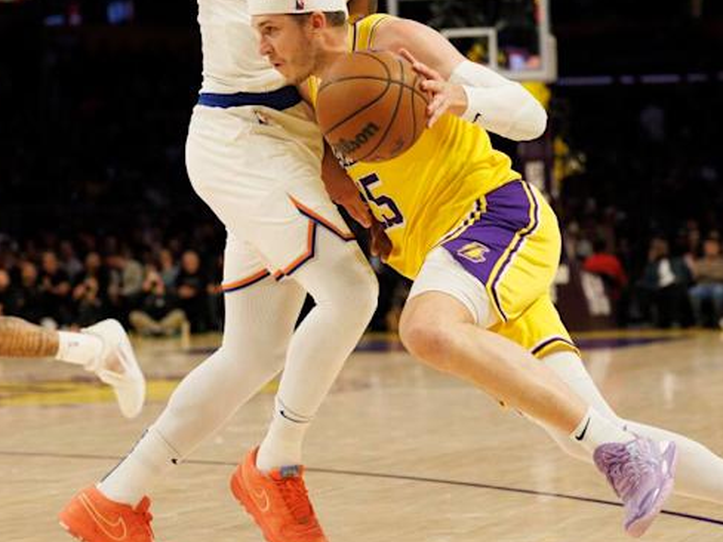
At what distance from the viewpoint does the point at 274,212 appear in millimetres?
4251

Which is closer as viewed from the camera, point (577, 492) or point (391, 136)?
point (391, 136)

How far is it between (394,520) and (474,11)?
12.7m

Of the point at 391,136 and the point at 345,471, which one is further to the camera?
the point at 345,471

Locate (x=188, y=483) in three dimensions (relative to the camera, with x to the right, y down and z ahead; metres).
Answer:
(-0.65, 0.80, 6.16)

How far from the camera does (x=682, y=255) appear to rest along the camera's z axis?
60.0 feet

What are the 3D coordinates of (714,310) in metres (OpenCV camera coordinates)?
(3.82, 0.42, 17.43)

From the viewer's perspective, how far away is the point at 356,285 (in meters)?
4.27

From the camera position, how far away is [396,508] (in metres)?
5.47

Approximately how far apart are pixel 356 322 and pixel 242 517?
1296 mm

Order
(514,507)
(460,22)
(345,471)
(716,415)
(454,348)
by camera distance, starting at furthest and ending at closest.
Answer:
1. (460,22)
2. (716,415)
3. (345,471)
4. (514,507)
5. (454,348)

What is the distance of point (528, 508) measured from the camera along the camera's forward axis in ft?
17.6

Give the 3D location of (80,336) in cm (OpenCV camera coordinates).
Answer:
(-112, 26, 651)

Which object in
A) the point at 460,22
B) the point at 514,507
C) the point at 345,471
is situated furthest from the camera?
the point at 460,22

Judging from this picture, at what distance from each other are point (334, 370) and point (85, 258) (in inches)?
648

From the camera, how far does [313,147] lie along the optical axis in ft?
14.6

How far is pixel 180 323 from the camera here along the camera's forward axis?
18.4m

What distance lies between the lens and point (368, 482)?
6158 millimetres

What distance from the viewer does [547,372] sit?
3898 millimetres

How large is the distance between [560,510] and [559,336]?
1290 mm

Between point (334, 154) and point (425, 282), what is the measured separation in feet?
1.73

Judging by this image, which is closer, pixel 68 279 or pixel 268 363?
pixel 268 363

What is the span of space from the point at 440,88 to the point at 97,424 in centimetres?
507
